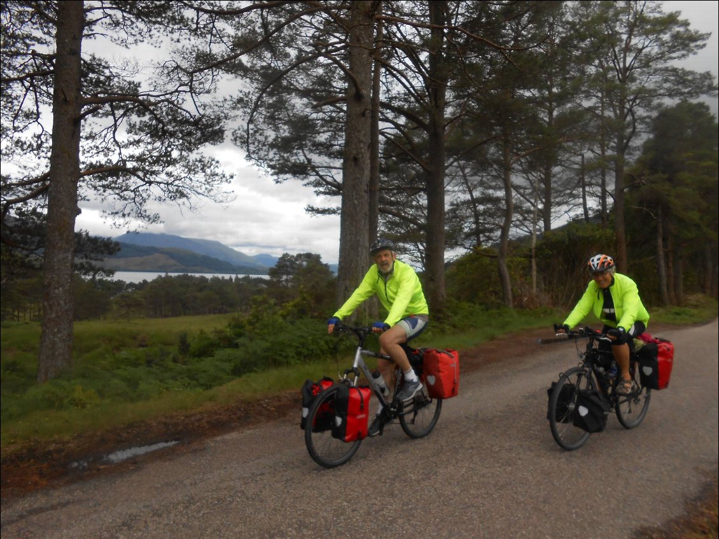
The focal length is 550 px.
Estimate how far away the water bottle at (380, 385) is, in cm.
532.4
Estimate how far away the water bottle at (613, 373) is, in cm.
587.9
